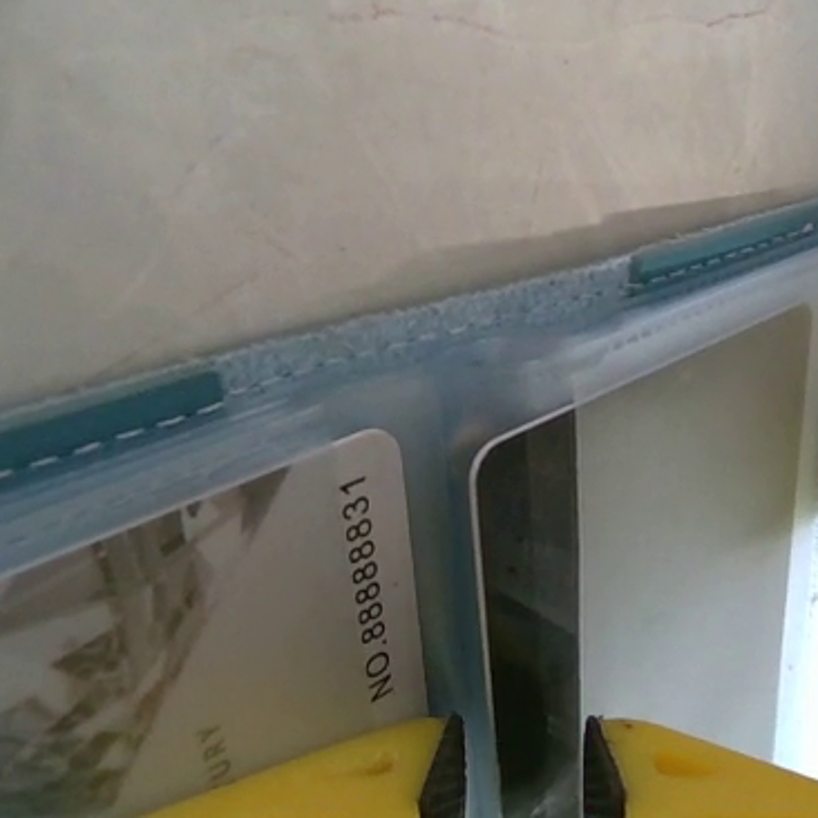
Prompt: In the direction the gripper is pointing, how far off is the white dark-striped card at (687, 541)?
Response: 1.8 centimeters from the fingertips.

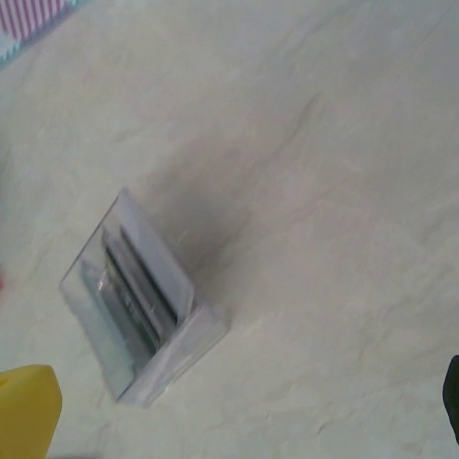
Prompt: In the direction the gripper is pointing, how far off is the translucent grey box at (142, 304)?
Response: 12.9 centimeters from the fingertips.

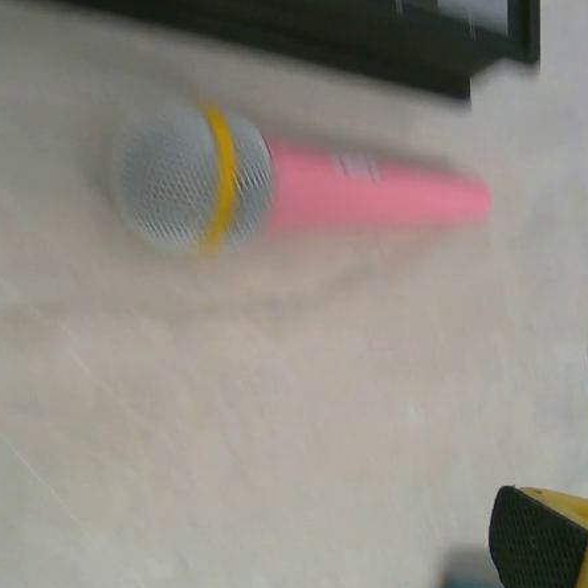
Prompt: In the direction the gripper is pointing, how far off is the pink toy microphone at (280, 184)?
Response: 11.4 centimeters from the fingertips.

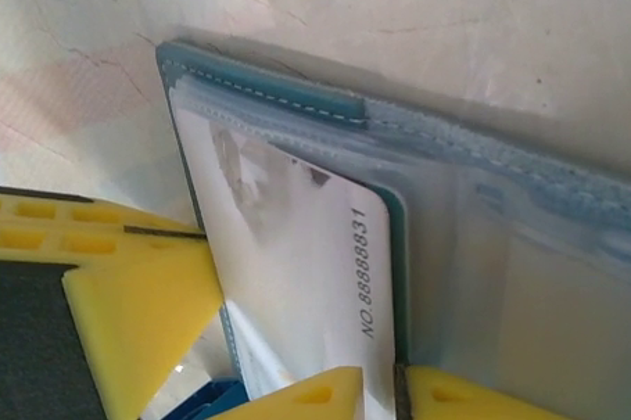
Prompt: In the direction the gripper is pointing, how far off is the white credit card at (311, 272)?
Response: 1.4 centimeters from the fingertips.

